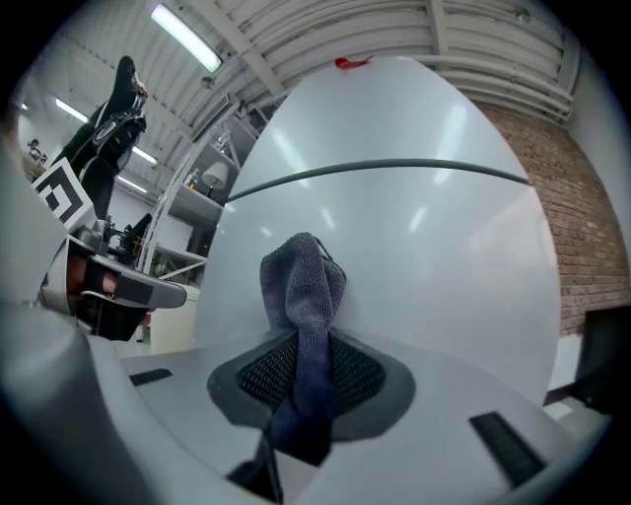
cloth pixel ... <303, 281>
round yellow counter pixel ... no round yellow counter in this image
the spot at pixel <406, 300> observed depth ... 10.7 cm
